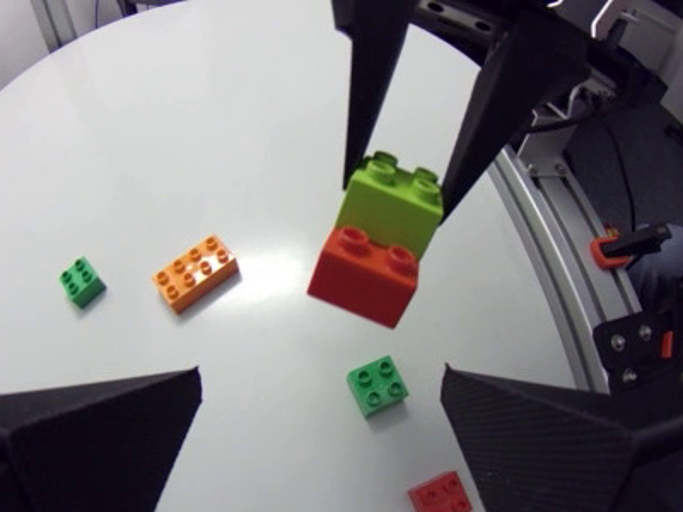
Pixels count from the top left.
Could a parallel gripper set to 1 cm close around the dark green square brick? (Y/N)
=> N
Distance of the dark green square brick from the lens? Answer in a sentence.
=> I'd estimate 24.8 cm.
